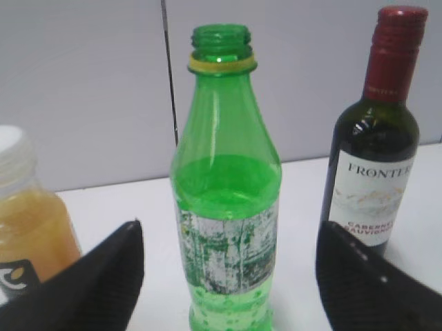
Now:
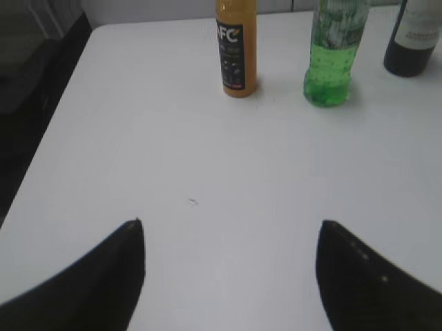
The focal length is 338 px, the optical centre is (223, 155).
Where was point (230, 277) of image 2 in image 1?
out of view
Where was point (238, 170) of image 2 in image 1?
out of view
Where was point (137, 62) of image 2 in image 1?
out of view
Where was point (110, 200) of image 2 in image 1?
out of view
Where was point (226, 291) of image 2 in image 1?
out of view
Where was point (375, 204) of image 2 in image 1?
out of view
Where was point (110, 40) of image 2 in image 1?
out of view
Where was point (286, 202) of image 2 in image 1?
out of view
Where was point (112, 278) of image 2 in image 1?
on the gripper
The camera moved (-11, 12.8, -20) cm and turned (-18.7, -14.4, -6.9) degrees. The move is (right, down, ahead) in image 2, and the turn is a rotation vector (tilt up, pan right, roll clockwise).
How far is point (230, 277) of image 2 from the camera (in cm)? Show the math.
Match in image 1: out of view, so can't triangulate
Depth by eye ~ 34.7 cm
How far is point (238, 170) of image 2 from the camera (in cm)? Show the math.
Match in image 1: out of view, so can't triangulate
Depth by eye ~ 43.3 cm
